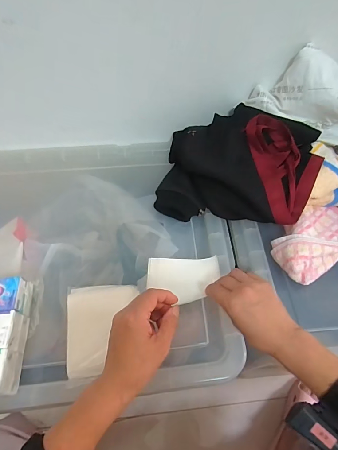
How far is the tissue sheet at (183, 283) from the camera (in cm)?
48.1
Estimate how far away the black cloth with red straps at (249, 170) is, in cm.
53.9
